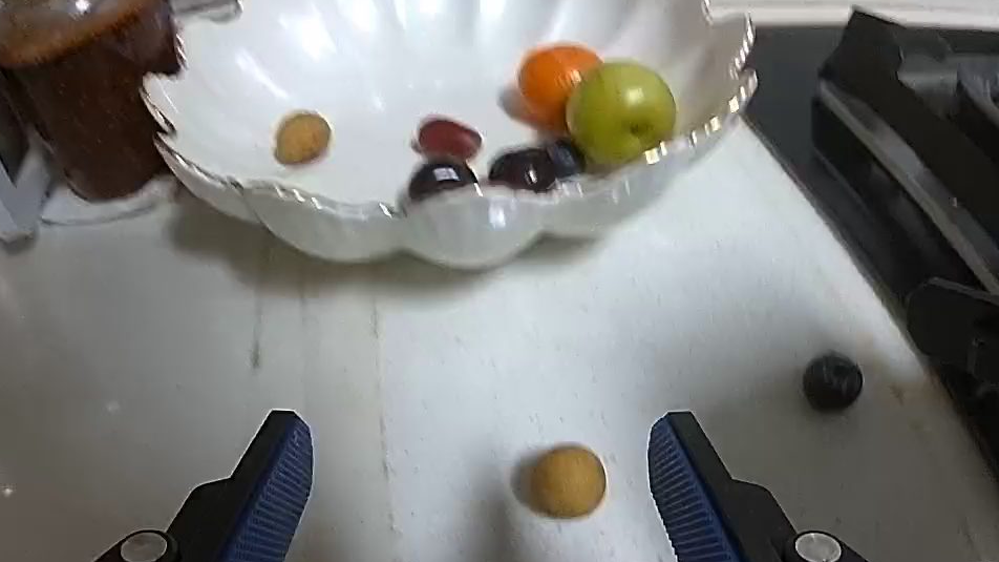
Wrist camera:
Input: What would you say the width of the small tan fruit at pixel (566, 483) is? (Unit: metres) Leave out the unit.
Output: 0.023
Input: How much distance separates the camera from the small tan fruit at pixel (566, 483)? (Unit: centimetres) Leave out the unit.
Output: 17.6
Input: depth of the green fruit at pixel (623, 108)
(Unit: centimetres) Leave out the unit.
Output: 25.8
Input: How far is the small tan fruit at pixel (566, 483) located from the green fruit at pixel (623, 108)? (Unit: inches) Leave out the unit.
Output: 6.1
